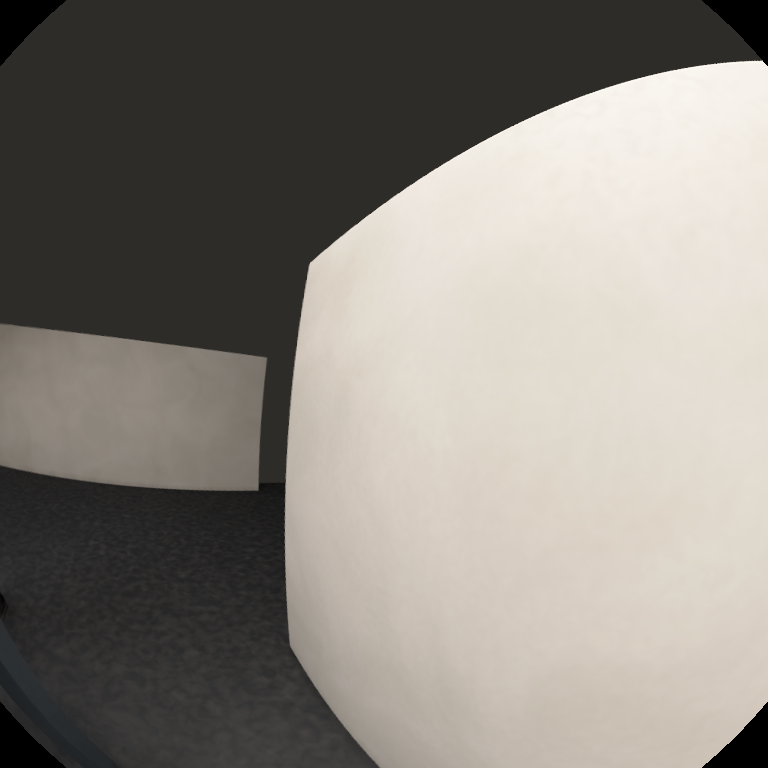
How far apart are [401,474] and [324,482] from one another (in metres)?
0.275

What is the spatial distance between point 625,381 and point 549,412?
0.268ft

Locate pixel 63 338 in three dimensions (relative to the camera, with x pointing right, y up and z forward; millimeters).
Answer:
(-2767, 393, 1501)

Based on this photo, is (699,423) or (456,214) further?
(456,214)

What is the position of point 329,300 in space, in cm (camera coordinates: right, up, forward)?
(-13.4, 20.6, 71.3)

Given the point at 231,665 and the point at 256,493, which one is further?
the point at 256,493

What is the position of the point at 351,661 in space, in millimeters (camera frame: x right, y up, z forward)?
(-75, -641, 481)

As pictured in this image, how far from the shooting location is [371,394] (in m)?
0.515

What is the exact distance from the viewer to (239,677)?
59.8 centimetres

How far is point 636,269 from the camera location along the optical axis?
0.615 feet

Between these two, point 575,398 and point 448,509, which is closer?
point 575,398

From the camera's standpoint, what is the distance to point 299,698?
0.573 m

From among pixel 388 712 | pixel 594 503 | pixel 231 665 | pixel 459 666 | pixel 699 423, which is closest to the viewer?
pixel 699 423

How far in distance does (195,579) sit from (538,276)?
5.874 ft

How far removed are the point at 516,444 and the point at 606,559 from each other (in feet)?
0.497

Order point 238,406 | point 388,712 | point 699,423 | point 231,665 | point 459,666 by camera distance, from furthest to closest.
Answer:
point 238,406
point 231,665
point 388,712
point 459,666
point 699,423

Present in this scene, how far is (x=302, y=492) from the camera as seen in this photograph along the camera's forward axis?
2.432ft

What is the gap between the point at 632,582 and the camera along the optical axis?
155 millimetres

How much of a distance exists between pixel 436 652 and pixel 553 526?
11.05 inches

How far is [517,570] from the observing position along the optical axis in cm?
25.4

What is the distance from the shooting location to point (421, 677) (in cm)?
31.8

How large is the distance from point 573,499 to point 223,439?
9.151ft

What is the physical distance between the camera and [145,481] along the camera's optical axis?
198.6 cm
